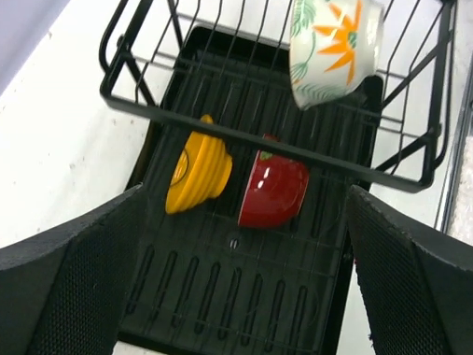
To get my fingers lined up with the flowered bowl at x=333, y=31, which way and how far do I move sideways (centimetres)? For the flowered bowl at x=333, y=31: 5.9 centimeters to the right.
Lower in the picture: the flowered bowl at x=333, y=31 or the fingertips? The fingertips are lower in the picture.
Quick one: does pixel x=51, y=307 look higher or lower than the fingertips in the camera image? Pixel x=51, y=307 is lower in the camera image.
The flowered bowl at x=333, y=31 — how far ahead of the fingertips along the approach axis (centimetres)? Estimated 15.2 centimeters.
